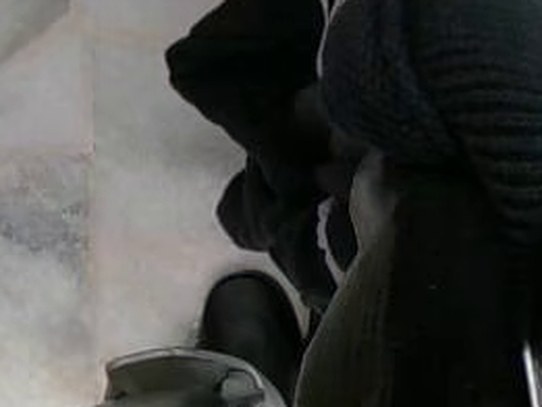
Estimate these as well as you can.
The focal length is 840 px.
In the depth comparison of point (38, 140) and the dark knitted cloth at pixel (509, 69), the closer one is the dark knitted cloth at pixel (509, 69).
The depth at point (75, 86) is 657 mm.
The depth of point (52, 221) is 660 mm.
From the viewpoint of this photo, point (422, 144) is 78 mm away.
